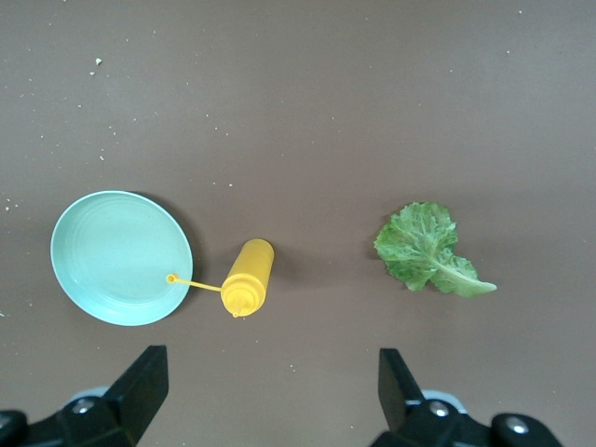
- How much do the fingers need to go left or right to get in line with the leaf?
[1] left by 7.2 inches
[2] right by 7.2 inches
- 2
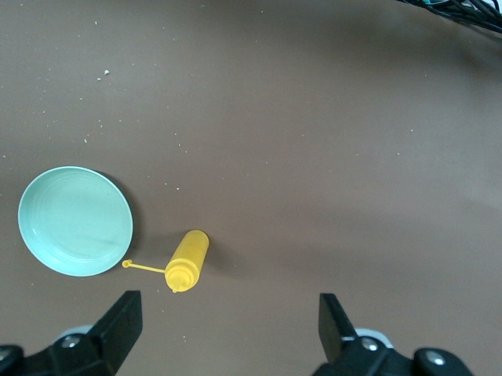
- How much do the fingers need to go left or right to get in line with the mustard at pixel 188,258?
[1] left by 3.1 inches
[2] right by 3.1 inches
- 1
